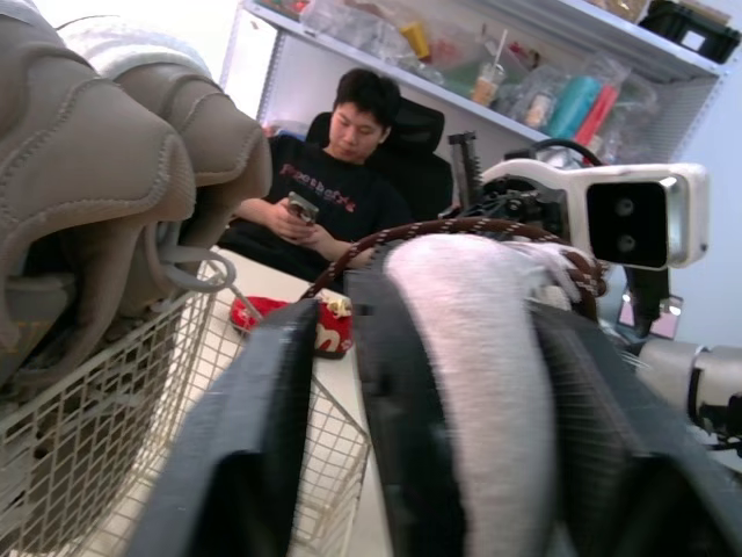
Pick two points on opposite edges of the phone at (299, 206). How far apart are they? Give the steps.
True size ~ 7.3 cm
Endpoints: (289, 200), (316, 218)
Size in pixels = sqrt((316 - 289)**2 + (218 - 200)**2) = 32 px
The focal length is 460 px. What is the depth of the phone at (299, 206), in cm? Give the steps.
Distance = focal length * true size / size in pixels = 460 * 7.3 / 32 = 104.9 cm
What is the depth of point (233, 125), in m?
0.191
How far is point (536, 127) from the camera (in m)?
1.491
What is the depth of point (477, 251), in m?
0.081
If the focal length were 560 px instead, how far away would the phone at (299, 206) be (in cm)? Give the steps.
Distance = focal length * true size / size in pixels = 560 * 7.3 / 32 = 127.8 cm
